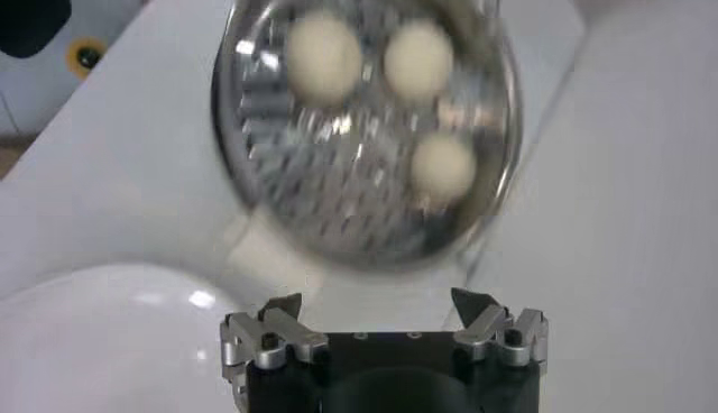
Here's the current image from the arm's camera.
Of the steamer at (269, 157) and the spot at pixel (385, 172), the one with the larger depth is the spot at pixel (385, 172).
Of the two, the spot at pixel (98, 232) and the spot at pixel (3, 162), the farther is the spot at pixel (3, 162).
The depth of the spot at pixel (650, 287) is 42.8cm.
